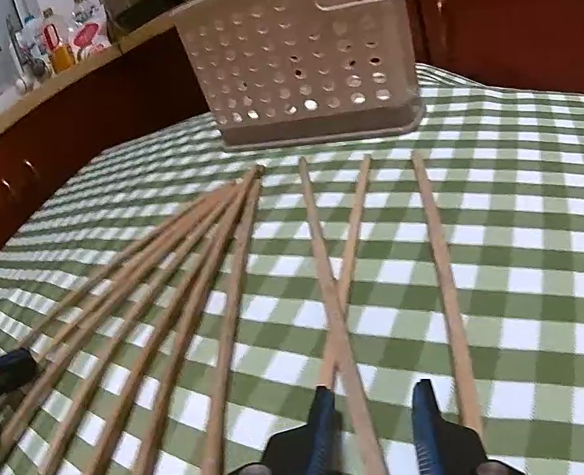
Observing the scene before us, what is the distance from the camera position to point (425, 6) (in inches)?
20.65

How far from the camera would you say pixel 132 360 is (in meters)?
0.189

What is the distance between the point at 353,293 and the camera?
0.570 feet

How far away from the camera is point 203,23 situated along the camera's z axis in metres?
0.291

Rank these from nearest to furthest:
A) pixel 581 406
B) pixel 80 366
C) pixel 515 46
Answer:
1. pixel 581 406
2. pixel 80 366
3. pixel 515 46

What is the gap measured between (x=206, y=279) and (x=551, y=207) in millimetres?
185

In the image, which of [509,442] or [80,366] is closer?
[509,442]

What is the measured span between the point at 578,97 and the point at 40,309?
486 millimetres

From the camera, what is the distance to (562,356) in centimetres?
11.2

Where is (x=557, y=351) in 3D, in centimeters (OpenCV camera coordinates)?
(9.3, 3.8, 11.4)

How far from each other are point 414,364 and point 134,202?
31.9 cm

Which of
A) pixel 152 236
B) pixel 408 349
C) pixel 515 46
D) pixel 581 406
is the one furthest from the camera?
pixel 515 46

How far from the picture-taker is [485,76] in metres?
0.549

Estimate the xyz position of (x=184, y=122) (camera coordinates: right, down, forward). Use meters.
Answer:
(-0.164, -0.173, 0.568)

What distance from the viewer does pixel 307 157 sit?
1.001 feet

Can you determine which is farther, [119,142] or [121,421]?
[119,142]

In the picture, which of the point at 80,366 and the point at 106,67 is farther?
the point at 106,67

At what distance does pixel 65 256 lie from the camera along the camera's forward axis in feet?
1.114

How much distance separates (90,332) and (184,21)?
0.250 meters

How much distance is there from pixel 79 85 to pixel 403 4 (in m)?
0.843

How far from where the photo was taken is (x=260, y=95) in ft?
1.033

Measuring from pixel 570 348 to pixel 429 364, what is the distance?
53mm

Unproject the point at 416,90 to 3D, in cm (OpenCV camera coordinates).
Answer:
(9.2, -11.8, 28.8)
